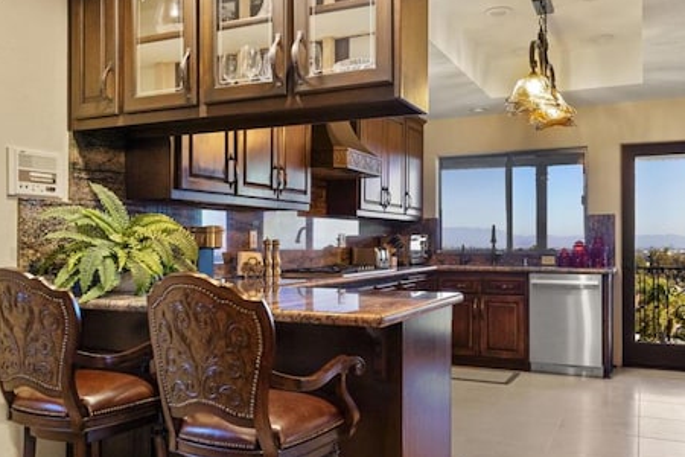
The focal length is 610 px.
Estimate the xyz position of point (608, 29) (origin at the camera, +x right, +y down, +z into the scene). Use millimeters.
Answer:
(2017, -1506, 4631)

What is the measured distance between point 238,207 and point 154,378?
1.92 m

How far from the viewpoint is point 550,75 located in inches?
172

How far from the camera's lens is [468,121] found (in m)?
6.35

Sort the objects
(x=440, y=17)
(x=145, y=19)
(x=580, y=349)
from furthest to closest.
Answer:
(x=580, y=349) → (x=440, y=17) → (x=145, y=19)

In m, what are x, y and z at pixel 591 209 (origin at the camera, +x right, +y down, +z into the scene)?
(2.39, -0.18, 5.81)

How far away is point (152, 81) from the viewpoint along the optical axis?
275 centimetres

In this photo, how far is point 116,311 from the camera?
8.59ft

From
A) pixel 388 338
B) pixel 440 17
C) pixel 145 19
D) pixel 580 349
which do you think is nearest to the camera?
pixel 388 338

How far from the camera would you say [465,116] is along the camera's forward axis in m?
6.30

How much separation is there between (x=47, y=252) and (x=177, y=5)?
1244mm

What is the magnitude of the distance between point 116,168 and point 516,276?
3.72 m

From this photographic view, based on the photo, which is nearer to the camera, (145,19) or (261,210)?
(145,19)

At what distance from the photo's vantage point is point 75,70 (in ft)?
9.59

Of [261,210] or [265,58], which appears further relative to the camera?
[261,210]

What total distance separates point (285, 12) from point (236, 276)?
2071 mm

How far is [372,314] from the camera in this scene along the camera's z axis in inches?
76.8

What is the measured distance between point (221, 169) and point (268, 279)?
79cm

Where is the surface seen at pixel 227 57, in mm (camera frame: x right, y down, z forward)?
(-477, -711, 2574)

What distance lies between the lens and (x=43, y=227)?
9.21 feet

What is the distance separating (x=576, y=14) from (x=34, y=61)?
11.4ft

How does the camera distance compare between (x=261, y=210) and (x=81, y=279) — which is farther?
(x=261, y=210)

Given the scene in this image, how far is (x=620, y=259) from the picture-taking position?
5.73 m
